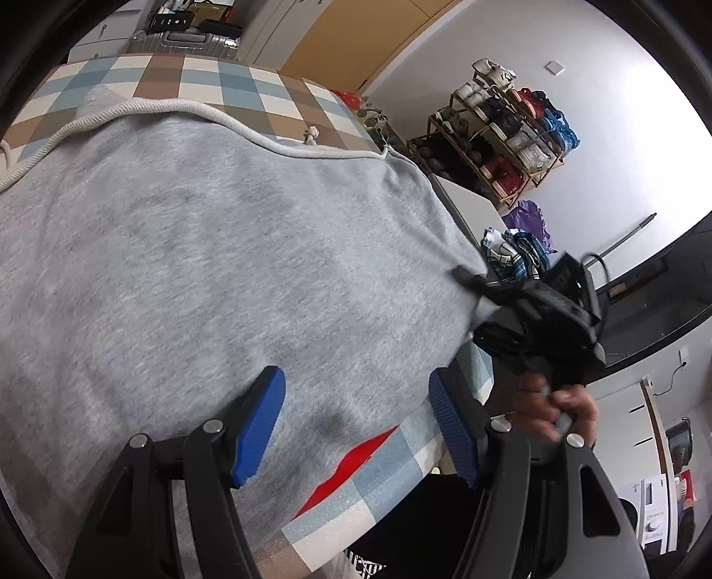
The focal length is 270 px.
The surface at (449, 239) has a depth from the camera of 256 mm.
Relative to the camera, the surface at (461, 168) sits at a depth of 1145 mm.
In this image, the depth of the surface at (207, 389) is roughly 94 mm.
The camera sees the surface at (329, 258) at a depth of 160 mm.
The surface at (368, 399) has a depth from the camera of 137 mm.
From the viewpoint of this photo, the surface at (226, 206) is 131 mm away.
